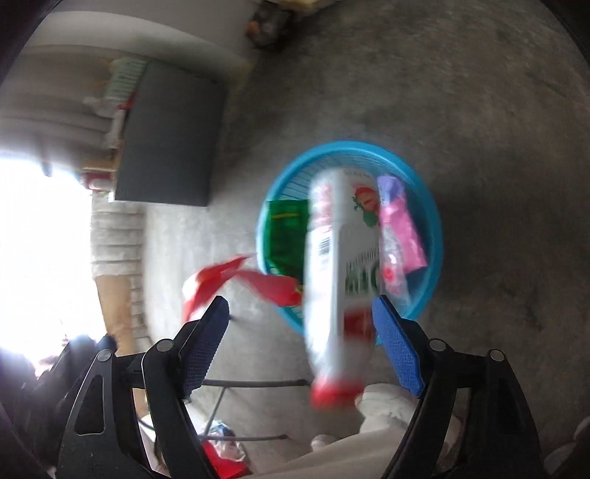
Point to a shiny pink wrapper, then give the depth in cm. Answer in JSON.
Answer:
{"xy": [400, 232], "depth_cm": 22.2}

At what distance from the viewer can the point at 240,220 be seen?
0.697 metres

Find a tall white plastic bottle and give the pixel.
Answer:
[339, 258]

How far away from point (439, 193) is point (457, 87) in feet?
0.784

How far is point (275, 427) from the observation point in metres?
0.604

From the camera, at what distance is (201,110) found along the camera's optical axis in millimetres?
740

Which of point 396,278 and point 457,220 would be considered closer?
point 396,278

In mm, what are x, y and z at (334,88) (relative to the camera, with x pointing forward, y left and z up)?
(477, -79, 390)

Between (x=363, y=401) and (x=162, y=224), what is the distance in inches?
59.59

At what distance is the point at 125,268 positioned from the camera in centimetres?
165.7

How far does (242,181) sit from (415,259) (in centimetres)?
61.6

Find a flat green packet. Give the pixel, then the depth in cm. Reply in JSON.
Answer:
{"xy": [288, 228], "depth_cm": 32.5}

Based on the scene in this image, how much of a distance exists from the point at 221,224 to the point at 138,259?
1.660 meters

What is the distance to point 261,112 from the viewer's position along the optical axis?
2.141ft

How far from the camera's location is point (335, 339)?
147mm

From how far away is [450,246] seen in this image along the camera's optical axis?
0.326 metres

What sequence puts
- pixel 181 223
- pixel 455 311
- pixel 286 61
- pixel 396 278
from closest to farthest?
pixel 396 278 → pixel 455 311 → pixel 286 61 → pixel 181 223

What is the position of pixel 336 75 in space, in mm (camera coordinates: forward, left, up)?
(472, -85, 437)

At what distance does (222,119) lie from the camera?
2.696 ft
